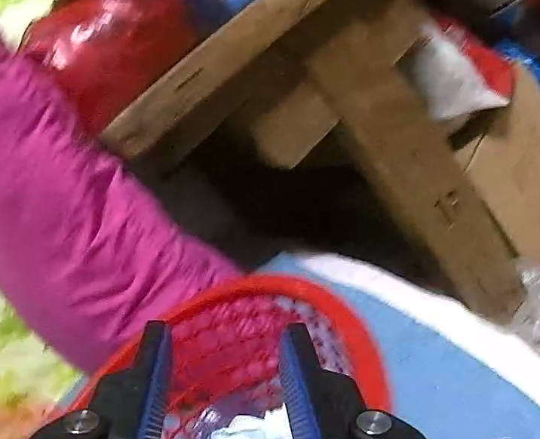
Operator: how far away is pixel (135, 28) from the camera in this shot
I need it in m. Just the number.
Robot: 0.402
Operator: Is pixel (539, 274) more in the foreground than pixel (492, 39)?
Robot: yes
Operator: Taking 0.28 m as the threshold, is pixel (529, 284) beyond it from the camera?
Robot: yes
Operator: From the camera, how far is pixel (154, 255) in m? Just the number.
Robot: 0.337
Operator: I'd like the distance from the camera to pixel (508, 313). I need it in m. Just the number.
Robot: 0.597
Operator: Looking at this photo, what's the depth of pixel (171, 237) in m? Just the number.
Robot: 0.353
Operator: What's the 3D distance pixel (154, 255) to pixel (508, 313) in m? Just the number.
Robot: 0.516
